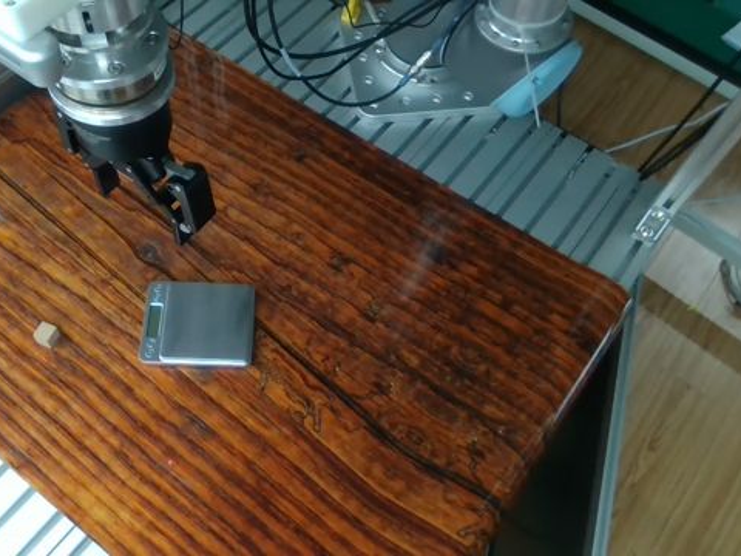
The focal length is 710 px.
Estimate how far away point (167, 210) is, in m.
0.59
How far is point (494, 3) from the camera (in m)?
0.81
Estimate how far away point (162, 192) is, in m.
0.58
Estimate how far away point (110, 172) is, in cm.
64.5
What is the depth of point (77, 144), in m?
0.61
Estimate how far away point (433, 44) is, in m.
0.93
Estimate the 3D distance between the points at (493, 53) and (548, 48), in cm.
6.2
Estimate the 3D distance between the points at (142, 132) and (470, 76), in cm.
54.6
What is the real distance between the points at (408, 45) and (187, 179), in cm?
55.3
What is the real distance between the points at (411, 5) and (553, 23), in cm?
19.5
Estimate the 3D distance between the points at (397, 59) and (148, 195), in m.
0.56
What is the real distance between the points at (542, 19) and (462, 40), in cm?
12.1
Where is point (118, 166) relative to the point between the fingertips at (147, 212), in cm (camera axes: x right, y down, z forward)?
-1.3, -3.2, -6.1
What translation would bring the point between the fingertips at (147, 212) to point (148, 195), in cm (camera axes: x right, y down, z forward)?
1.5, -0.7, -7.4
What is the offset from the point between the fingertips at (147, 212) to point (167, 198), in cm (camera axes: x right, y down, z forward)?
2.9, -0.5, -7.0
